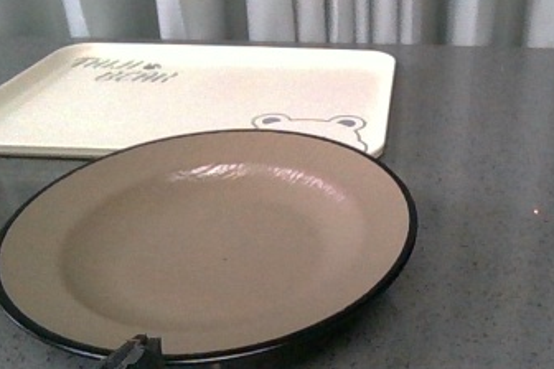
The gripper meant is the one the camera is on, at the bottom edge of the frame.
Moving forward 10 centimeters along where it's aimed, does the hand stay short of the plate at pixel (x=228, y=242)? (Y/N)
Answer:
Y
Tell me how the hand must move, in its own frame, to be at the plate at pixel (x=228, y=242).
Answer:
88 millimeters to the left, 140 millimeters down, 248 millimeters forward
